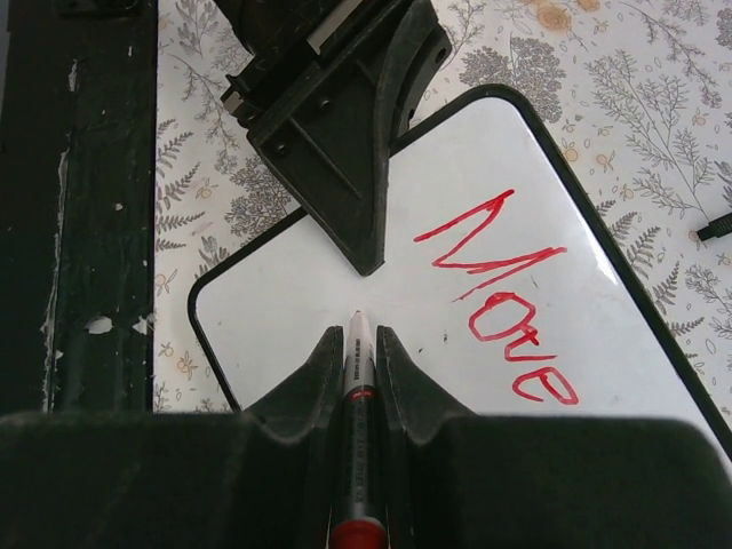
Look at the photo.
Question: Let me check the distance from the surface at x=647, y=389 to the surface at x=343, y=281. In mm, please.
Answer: about 140 mm

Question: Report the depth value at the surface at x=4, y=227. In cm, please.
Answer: about 32.6 cm

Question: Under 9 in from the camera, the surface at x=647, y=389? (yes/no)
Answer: yes

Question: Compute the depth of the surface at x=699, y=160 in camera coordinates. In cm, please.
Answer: about 35.4 cm

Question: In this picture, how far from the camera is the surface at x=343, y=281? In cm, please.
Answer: about 22.3 cm

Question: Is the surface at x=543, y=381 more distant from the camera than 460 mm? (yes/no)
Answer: no

